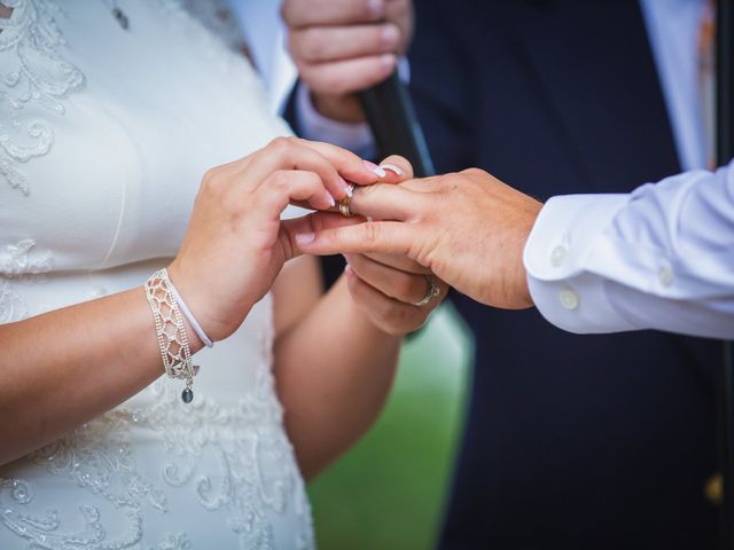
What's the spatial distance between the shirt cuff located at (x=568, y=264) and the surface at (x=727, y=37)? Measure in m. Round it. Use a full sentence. As the crow flies, the shirt cuff located at (x=568, y=264) to the surface at (x=727, y=37) is 0.48 m.
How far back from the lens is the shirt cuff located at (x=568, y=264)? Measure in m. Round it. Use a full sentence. The camera sees the shirt cuff located at (x=568, y=264) at a depth of 0.82 m.
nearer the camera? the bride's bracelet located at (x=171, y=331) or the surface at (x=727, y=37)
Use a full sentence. Weighing the bride's bracelet located at (x=171, y=331) against the surface at (x=727, y=37) for camera distance, the nearer is the bride's bracelet located at (x=171, y=331).
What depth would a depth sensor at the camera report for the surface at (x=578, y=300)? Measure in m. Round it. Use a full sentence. The surface at (x=578, y=300) is at a depth of 0.84 m.
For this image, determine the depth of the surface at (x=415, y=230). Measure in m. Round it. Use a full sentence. Relative to the camera, the surface at (x=415, y=230) sits at a depth of 0.89 m.
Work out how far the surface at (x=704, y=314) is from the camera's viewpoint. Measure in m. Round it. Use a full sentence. In this image, the depth of the surface at (x=704, y=314) is roughly 0.80 m.
